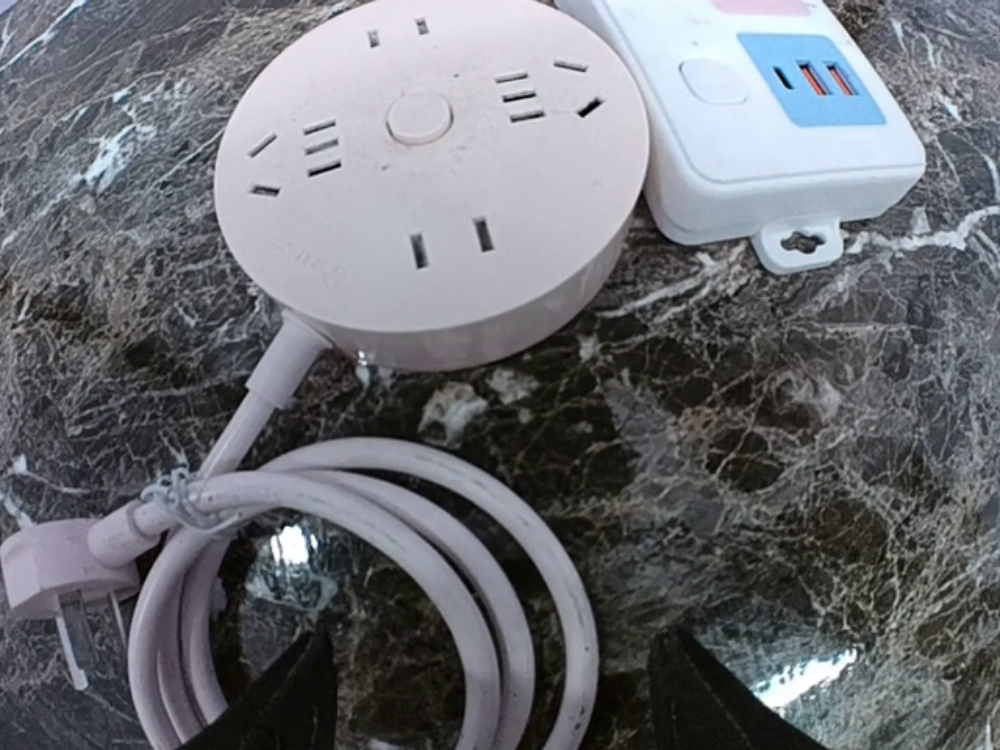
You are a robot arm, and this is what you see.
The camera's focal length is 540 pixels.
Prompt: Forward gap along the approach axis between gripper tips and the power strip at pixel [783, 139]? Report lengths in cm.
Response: 5 centimetres

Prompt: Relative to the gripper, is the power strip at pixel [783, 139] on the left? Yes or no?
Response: No

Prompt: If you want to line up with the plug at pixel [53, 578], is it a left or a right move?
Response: Left

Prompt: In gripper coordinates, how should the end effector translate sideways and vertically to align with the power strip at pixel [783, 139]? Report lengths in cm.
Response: Right by 6 centimetres, then up by 10 centimetres

